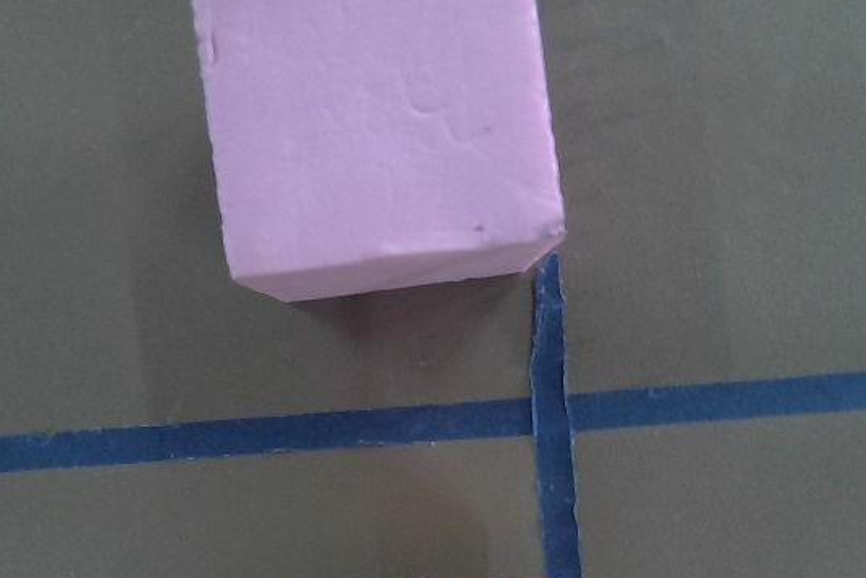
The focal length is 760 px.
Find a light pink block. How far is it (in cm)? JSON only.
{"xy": [380, 126], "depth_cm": 13.7}
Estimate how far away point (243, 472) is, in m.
0.199
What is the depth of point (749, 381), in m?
0.193
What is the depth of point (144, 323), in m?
0.200
